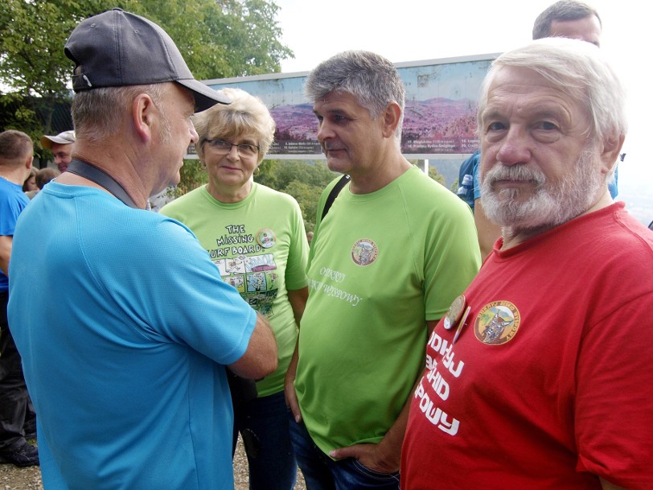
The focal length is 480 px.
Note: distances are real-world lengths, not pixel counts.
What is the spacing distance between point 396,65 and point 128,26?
171 inches

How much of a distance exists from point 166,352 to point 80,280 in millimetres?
285

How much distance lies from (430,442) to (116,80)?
1.29 metres

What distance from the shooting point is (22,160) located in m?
4.20

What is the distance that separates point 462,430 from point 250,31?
85.6 ft

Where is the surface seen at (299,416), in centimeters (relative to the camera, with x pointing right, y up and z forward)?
(-12, -74, 207)

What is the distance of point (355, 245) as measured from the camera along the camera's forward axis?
1853 millimetres

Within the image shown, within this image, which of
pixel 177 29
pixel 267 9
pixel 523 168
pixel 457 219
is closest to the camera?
pixel 523 168

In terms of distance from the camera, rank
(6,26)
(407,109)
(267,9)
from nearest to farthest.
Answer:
(407,109), (6,26), (267,9)

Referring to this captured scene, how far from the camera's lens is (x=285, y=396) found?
2306mm

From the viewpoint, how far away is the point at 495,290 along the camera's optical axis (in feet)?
4.12

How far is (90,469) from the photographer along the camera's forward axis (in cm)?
129

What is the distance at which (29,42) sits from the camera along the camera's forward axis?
43.7 feet

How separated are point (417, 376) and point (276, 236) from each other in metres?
1.09

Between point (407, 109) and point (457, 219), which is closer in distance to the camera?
point (457, 219)

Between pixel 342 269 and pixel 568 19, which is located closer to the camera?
pixel 342 269

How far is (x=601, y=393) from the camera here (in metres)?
0.91

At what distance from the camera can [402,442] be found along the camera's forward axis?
164 centimetres

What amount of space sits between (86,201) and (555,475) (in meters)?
1.29

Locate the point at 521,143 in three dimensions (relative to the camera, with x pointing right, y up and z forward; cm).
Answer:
(51, 26, 125)

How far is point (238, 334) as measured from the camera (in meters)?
1.30

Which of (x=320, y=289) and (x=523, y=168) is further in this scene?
(x=320, y=289)

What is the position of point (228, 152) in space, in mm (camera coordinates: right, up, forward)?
(-503, 476, 2470)
